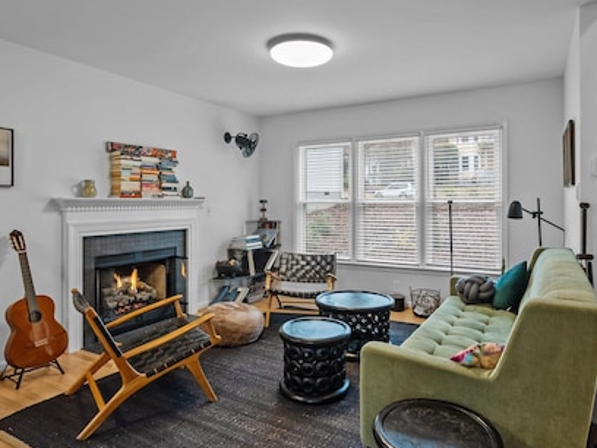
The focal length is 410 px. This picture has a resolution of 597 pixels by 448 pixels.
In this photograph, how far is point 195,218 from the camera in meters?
4.71

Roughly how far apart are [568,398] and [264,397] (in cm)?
180

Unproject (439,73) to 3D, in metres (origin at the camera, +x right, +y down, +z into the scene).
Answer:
(1.36, -1.44, 3.87)

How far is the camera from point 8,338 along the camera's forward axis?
3.19m

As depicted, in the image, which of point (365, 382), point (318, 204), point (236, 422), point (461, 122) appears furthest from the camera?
point (318, 204)

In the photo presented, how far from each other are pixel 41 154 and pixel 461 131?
408cm

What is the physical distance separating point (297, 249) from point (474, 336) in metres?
3.41

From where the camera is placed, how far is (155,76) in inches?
158

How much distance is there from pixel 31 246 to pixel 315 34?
277cm

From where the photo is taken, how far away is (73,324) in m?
3.61

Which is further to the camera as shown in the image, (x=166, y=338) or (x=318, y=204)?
(x=318, y=204)

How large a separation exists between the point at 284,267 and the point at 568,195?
2887 millimetres

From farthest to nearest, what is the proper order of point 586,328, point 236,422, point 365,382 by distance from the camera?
point 236,422 > point 365,382 > point 586,328

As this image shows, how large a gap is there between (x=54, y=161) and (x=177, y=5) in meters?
1.80

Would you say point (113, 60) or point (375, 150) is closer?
point (113, 60)

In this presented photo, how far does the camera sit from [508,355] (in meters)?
1.51

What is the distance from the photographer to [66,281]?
3538 mm

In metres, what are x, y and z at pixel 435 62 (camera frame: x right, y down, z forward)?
(1.21, -1.43, 3.56)

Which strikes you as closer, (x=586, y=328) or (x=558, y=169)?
(x=586, y=328)

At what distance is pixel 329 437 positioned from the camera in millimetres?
2206

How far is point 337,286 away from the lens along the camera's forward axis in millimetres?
5314

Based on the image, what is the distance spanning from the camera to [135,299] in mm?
4140

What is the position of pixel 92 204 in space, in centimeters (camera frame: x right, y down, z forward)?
(-181, -18, 369)
